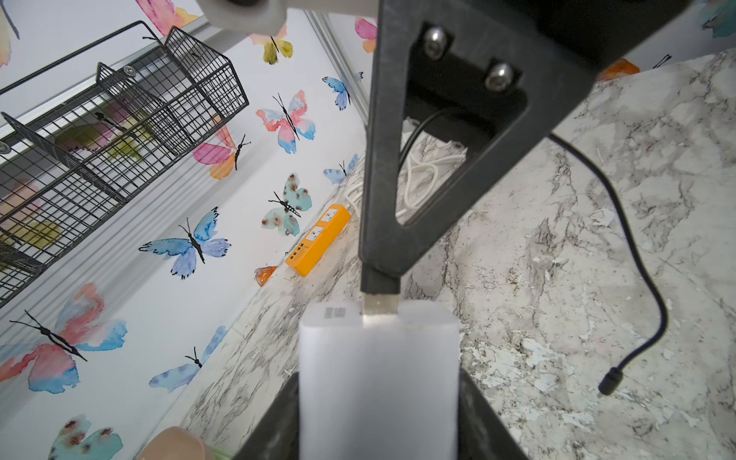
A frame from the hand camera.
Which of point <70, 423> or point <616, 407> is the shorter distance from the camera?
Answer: point <616, 407>
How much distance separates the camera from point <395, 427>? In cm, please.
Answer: 7.1
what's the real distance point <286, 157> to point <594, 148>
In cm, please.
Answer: 59.0
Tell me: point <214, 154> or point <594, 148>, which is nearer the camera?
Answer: point <594, 148>
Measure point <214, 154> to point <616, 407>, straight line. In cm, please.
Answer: 65.9
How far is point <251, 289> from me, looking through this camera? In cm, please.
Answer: 57.0
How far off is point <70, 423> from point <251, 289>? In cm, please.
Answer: 30.7
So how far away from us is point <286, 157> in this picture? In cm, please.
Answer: 63.3
